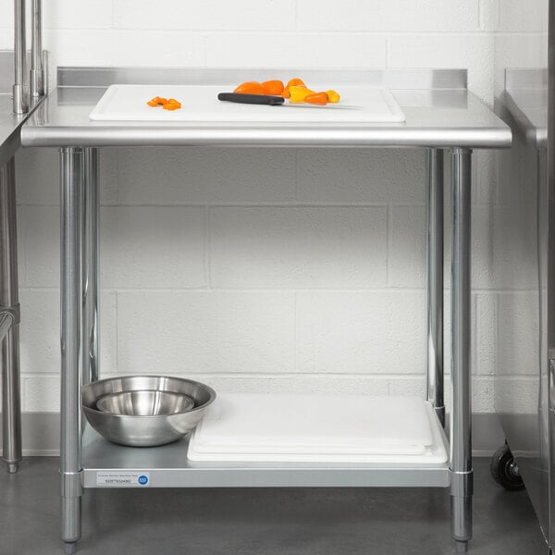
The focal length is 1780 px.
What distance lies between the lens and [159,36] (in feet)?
14.3

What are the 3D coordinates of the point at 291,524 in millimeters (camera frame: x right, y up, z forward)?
(32, -555, 3998)

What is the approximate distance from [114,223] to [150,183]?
139 mm

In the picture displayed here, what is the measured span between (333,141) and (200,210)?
4.18ft

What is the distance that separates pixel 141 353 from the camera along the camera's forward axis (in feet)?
15.0

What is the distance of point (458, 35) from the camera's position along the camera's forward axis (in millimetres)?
4366

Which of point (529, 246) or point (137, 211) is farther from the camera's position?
point (137, 211)

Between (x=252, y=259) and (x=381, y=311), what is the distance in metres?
0.36

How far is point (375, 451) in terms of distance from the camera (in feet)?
12.2

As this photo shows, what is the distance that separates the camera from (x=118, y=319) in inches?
179

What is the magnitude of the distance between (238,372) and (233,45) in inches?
33.3

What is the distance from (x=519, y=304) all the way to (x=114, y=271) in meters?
1.22

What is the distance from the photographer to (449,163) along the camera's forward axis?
14.6ft

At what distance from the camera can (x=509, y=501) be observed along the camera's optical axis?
4.18 metres

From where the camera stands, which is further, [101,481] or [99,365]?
[99,365]

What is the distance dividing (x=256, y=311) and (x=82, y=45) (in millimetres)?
800

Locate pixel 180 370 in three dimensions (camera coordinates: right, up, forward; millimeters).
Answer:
(-250, -240, 4596)

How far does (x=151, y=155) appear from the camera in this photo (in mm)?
4428

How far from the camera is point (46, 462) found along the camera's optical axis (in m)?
4.57

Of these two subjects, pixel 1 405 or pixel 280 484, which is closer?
pixel 280 484

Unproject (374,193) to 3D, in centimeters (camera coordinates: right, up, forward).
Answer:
(24, 21, 446)
